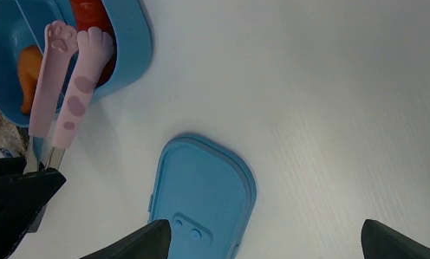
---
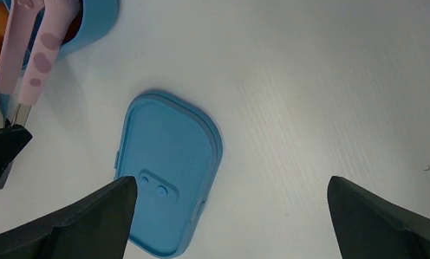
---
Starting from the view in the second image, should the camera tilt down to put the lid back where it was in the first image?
no
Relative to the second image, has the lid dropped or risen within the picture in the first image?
dropped
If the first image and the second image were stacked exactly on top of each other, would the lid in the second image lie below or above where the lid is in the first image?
above
